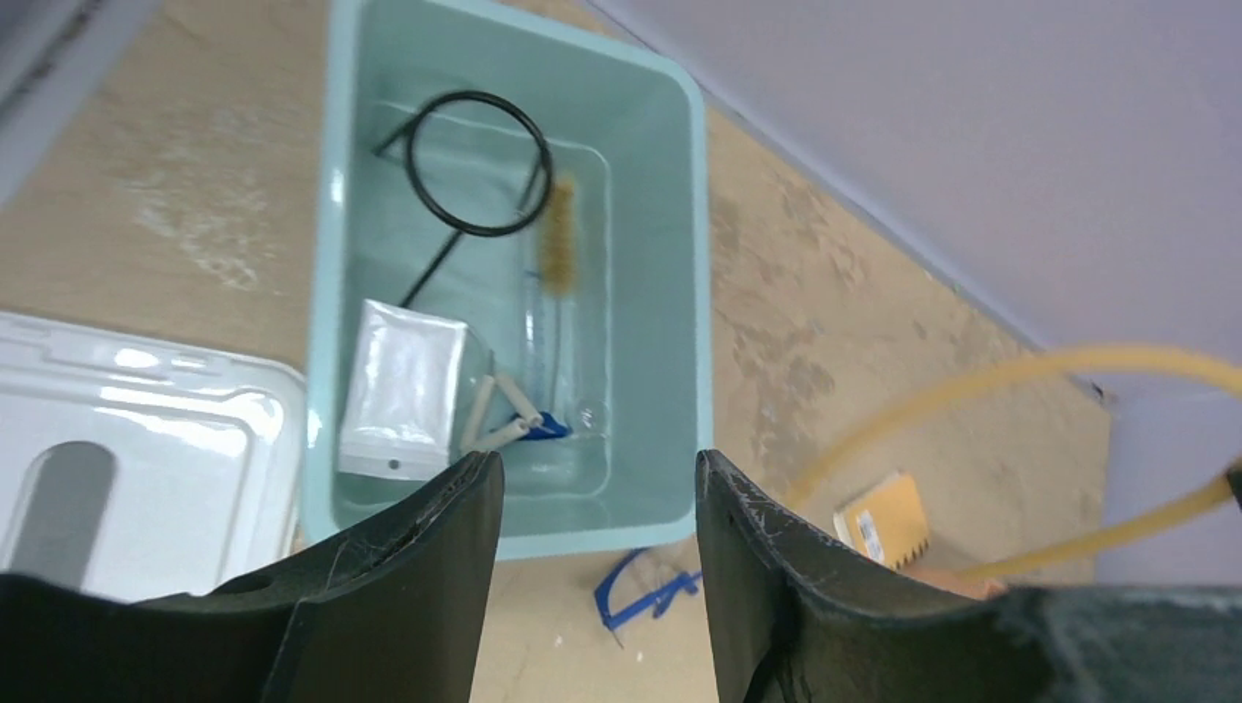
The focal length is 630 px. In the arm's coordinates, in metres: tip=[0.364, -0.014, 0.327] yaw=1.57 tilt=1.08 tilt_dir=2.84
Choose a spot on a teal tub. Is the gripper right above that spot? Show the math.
Teal tub: at (596, 484)
Where the gripper would land: (390, 465)
Gap right in the image ~ 0.134 m
Gap up in the image ~ -0.013 m
Image right, in the arm's axes = (cos(yaw), sin(yaw)) = (cos(1.57), sin(1.57)) = (0.001, 1.000)
Image up, in the arm's axes = (-sin(yaw), cos(yaw)) = (-1.000, 0.001)
Move = gap right * image right + gap up * image up = 0.134 * (0.001, 1.000) + (-0.013) * (-1.000, 0.001) = (0.013, 0.134) m
Target = tip + move = (0.364, -0.014) + (0.013, 0.134) = (0.377, 0.120) m
Distance to move = sqrt(0.013**2 + 0.134**2) = 0.135 m
Lined up (within 0.02 m)? 0.135 >= 0.02, so no
